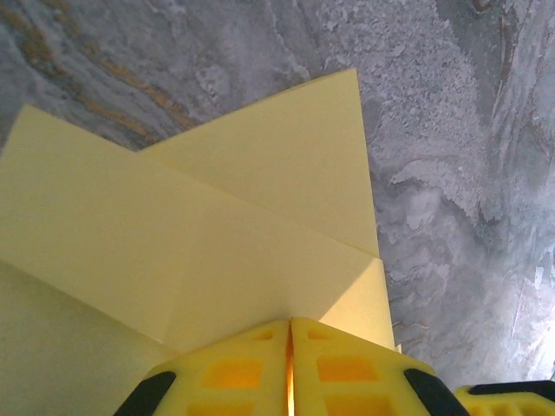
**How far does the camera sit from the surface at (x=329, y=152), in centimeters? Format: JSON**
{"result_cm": 9}

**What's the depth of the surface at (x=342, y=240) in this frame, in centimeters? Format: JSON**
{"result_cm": 10}

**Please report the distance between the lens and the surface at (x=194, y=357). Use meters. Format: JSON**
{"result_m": 0.07}

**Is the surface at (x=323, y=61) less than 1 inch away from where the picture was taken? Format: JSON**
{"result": false}

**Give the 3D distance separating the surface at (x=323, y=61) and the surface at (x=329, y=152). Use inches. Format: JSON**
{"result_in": 1}

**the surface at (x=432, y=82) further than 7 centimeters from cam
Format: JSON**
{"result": true}

